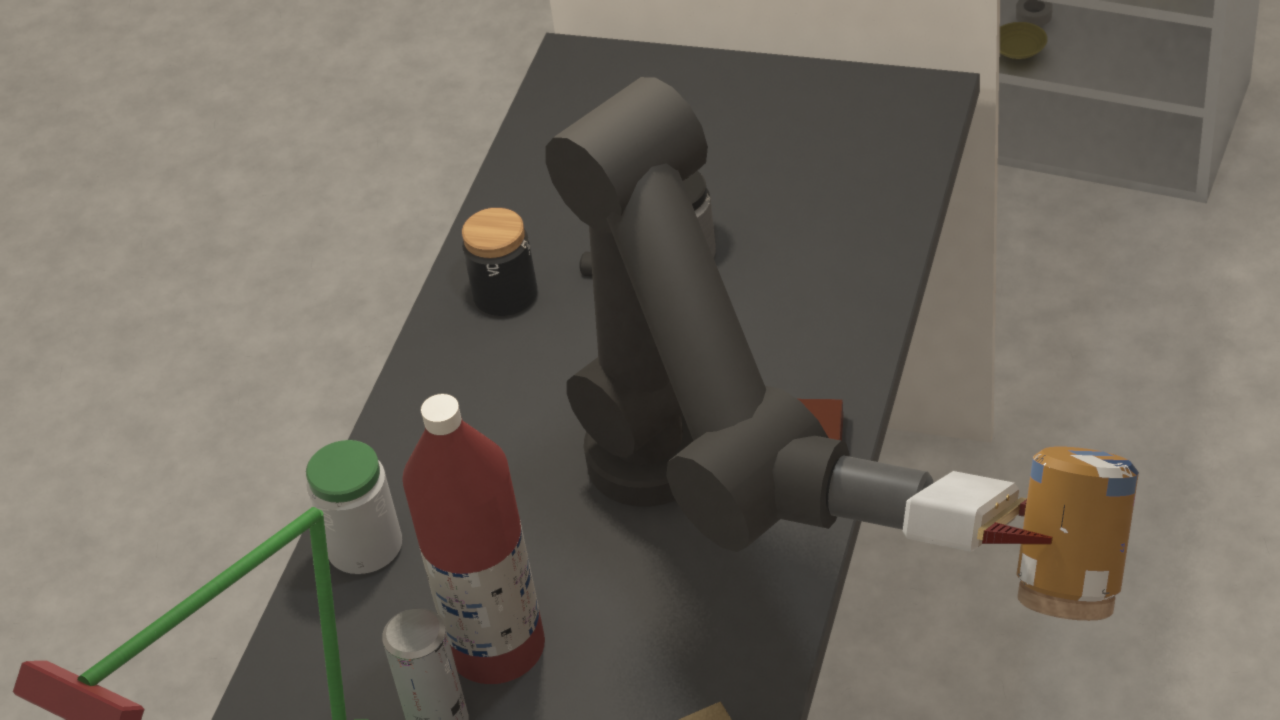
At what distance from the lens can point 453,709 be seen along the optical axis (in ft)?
6.352

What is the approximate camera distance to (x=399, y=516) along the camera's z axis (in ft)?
7.067

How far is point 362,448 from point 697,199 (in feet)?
1.482

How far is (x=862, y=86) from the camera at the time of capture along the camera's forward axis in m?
2.532

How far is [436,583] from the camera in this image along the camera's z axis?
1.924m

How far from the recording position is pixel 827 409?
2.159m

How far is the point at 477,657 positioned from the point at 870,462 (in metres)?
0.432

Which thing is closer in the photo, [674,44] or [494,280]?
[494,280]

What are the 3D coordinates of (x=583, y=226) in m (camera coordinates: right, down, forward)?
(-0.060, -0.142, 2.415)

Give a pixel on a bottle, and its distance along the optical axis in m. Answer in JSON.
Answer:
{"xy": [473, 546], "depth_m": 1.872}

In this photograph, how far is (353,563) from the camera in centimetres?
209.1

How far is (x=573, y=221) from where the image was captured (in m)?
2.423

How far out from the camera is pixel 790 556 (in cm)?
207.2

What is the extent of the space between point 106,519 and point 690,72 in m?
1.087

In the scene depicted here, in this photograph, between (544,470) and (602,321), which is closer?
(602,321)

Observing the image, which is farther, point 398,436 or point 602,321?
point 398,436

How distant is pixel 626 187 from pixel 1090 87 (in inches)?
62.89

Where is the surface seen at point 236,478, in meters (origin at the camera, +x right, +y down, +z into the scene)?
(-0.556, 0.163, 3.126)
